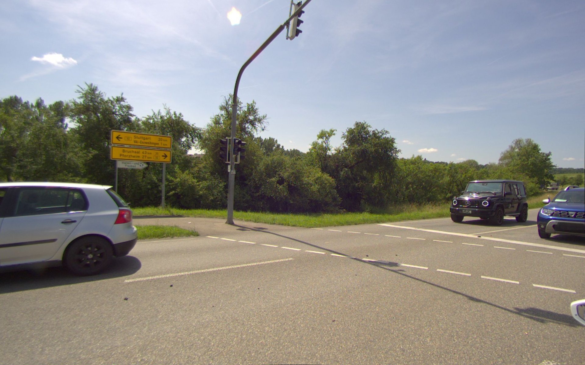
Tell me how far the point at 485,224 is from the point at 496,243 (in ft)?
15.8

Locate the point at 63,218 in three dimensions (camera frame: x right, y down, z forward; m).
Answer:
(-3.60, 0.50, 4.66)

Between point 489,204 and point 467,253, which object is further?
point 489,204

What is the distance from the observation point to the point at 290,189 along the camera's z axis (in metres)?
22.1

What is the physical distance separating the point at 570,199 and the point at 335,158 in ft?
58.2

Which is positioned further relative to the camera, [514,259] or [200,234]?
[200,234]

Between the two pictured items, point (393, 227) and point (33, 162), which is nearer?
point (393, 227)

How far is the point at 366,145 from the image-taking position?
24.4 m

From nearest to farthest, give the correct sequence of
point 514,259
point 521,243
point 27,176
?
point 514,259 → point 521,243 → point 27,176

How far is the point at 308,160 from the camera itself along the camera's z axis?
89.0ft

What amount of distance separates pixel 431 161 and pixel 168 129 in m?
25.9

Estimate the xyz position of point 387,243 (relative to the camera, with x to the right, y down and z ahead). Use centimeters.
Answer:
(240, 147, 774)

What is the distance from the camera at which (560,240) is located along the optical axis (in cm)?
867

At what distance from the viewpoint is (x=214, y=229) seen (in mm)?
9746

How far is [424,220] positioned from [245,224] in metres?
8.00

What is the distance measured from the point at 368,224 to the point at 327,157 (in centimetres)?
1447

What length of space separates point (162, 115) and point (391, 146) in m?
18.4

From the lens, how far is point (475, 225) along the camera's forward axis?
11766mm

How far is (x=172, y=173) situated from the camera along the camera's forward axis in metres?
16.8

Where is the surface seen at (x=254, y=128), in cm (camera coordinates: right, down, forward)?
(-266, -355, 1983)

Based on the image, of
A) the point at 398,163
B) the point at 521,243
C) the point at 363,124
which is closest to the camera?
the point at 521,243

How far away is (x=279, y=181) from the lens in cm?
2186

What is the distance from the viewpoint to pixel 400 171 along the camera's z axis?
30.0m
